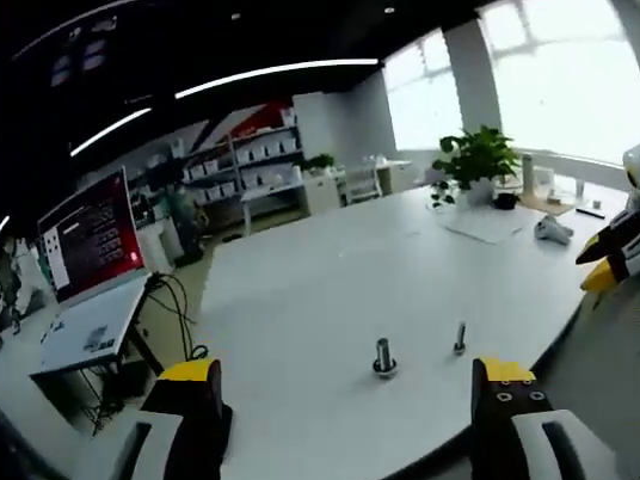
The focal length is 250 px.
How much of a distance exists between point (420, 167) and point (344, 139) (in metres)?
2.35

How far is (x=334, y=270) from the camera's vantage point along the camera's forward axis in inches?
28.04

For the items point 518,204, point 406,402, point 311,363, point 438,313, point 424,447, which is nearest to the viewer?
point 424,447

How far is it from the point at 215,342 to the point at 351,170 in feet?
10.10

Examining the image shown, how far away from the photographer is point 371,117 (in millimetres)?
4632

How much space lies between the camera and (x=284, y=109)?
5086mm

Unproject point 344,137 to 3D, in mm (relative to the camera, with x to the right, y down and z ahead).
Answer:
(527, -2341, 5436)

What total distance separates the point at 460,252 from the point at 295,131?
5.29 meters

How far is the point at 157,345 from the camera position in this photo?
71.89 inches

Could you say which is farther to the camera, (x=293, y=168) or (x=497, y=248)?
(x=293, y=168)

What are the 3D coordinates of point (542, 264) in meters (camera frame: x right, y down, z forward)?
(0.555, 0.056, 0.448)

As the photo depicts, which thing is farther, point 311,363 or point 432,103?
point 432,103

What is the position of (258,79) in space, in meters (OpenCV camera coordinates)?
(-1.334, -3.313, 4.353)

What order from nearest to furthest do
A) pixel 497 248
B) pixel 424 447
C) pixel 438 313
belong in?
pixel 424 447 < pixel 438 313 < pixel 497 248

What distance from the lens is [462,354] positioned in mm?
323

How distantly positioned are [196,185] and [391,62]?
459.3 cm

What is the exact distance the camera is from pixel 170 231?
3540 mm

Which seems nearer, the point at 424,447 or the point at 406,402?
the point at 424,447

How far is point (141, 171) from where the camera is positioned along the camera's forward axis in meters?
4.56

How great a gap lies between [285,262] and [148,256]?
3.07 m

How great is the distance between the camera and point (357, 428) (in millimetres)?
261

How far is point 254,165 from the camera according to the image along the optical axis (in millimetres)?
5180

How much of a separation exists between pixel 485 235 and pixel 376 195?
2820 millimetres
